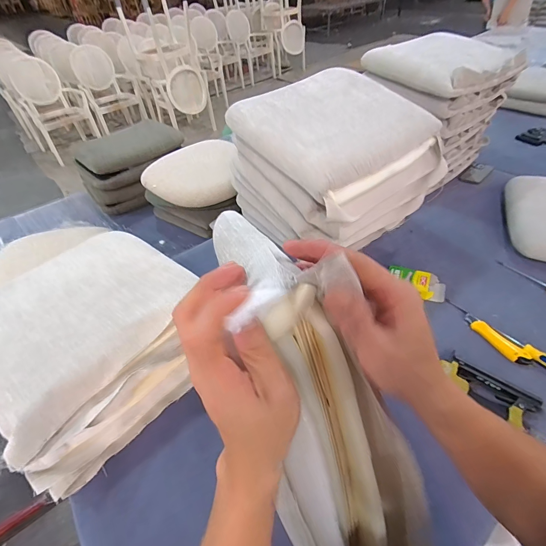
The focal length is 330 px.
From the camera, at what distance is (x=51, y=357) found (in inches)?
23.78

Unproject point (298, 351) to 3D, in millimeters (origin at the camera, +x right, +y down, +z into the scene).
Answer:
(21, 64, 264)

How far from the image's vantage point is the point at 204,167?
4.234 ft

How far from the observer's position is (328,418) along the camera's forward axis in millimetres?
291

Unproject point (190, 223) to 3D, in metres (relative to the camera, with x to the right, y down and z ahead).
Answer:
(-0.354, -0.213, 1.391)

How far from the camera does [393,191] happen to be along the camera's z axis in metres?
0.831

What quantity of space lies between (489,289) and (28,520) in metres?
1.786

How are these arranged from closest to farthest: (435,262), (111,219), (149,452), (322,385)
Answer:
(322,385) < (149,452) < (435,262) < (111,219)

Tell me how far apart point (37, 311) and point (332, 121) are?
792 millimetres

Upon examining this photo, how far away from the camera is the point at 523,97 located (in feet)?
6.091

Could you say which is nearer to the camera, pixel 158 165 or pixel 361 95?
pixel 361 95

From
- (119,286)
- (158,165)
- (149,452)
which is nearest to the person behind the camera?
(149,452)

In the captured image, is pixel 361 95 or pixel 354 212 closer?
pixel 354 212

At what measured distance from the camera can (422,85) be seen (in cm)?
100.3

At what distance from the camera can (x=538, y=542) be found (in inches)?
10.68

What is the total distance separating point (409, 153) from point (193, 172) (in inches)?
31.62

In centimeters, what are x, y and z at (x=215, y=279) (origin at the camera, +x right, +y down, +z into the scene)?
(-4.1, 0.4, 23.4)

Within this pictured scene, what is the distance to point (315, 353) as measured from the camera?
0.271 meters

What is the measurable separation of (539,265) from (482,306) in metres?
0.215

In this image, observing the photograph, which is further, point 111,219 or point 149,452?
point 111,219

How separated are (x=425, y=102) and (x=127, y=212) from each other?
1.290m

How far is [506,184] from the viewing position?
1173 millimetres

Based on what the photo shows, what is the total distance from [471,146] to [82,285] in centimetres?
137.7
